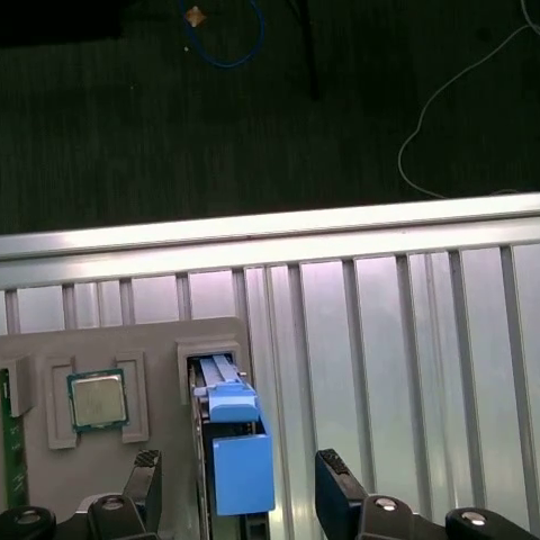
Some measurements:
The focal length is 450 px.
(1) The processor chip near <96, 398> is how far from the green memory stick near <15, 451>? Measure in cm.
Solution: approximately 6.0 centimetres
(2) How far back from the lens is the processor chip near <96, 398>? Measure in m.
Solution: approximately 0.285 metres
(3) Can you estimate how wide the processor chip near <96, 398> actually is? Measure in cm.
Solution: approximately 3.4 centimetres
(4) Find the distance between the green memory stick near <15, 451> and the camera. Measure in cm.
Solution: approximately 27.9 centimetres
